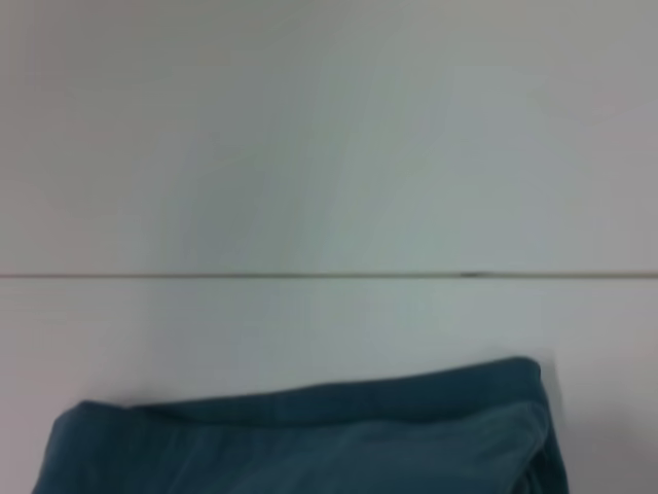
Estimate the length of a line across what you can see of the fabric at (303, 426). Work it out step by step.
Actual size ≈ 25.2 cm
Edges: (53, 426), (551, 426)
Apparent size = 551 − 53 = 498 px
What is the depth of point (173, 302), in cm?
37.6
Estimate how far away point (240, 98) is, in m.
0.48
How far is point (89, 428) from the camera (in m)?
0.32
